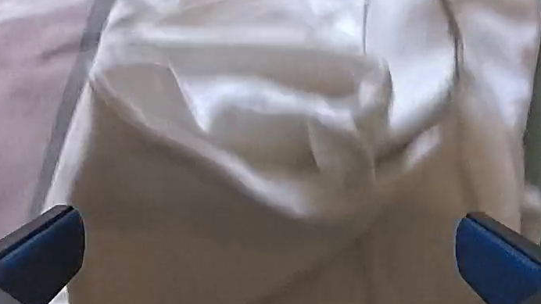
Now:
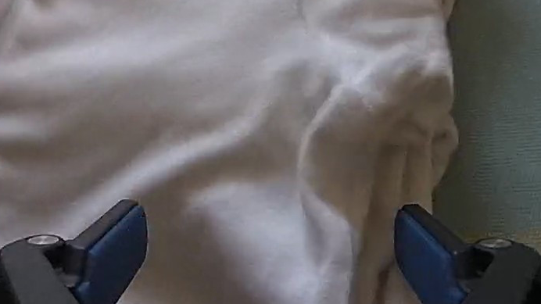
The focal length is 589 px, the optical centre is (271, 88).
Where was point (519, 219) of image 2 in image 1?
out of view
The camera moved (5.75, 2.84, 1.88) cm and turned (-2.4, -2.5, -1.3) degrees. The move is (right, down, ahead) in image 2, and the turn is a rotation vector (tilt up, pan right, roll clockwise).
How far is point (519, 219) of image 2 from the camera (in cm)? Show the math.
Match in image 1: out of view, so can't triangulate
Depth by eye ≈ 17.1 cm
